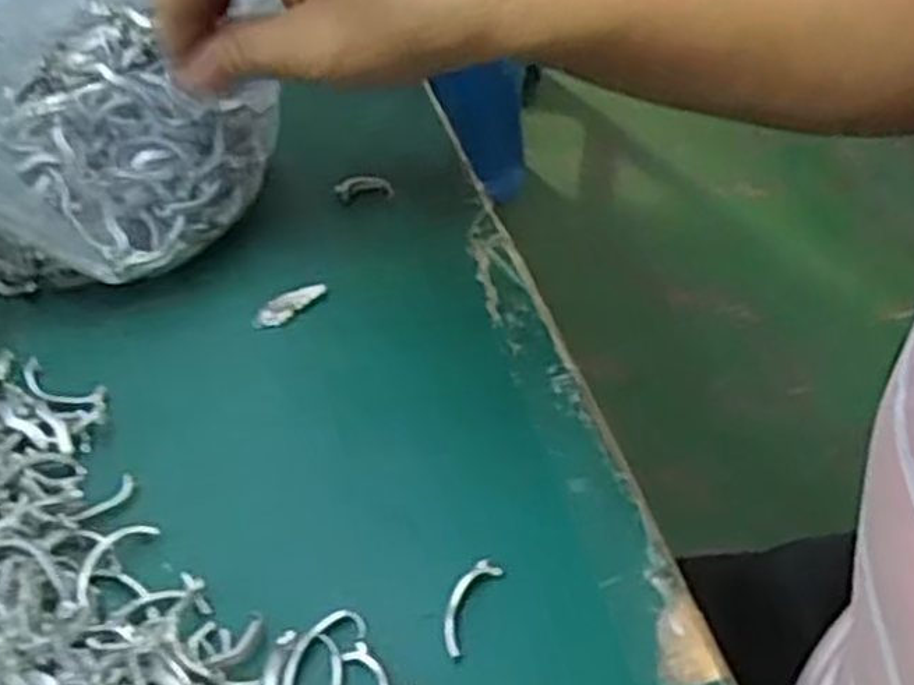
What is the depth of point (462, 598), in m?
0.301
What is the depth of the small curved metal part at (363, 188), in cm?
41.5
